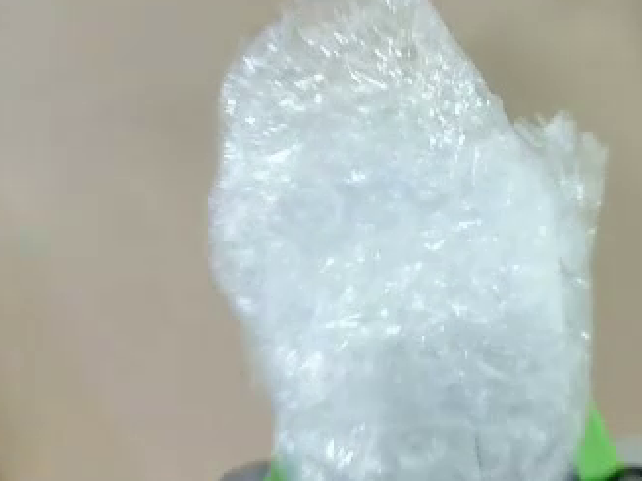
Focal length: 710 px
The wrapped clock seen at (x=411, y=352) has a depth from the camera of 4.2 inches.
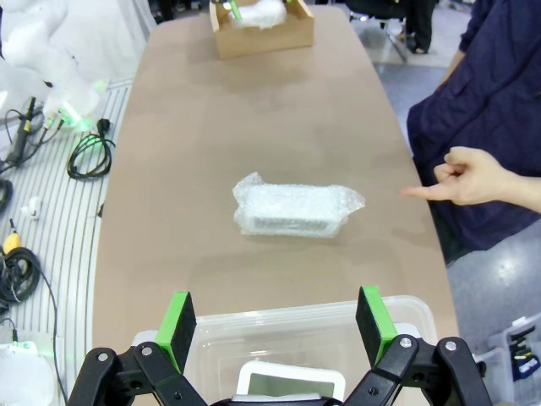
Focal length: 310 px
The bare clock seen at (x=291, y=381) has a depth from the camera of 13.8 inches.
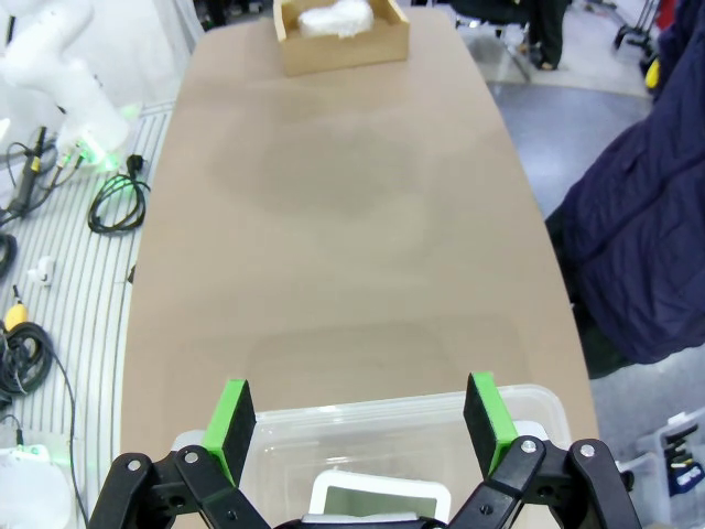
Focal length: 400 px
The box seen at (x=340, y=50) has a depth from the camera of 26.0 inches.
